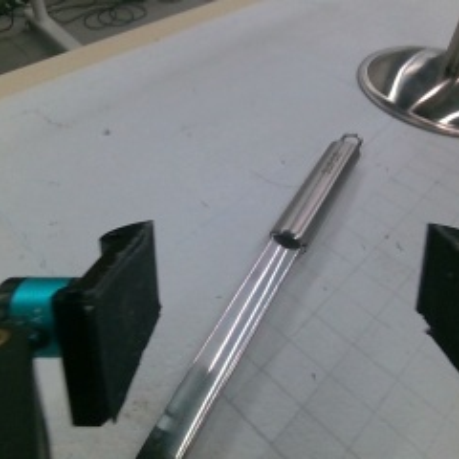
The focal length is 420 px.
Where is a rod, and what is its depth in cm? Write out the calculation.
Position in the image: (264, 278)
Edge pixels: (238, 291), (266, 307)
Span in pixels = √((266 − 238)² + (307 − 291)²) = 32 px
Physical span ≈ 1.6 cm
Distance from the camera = focal length × physical span / span in pixels = 420 × 1.6 / 32 = 21.0 cm
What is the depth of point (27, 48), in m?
1.633
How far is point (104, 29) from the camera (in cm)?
178.5
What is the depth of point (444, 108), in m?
0.328
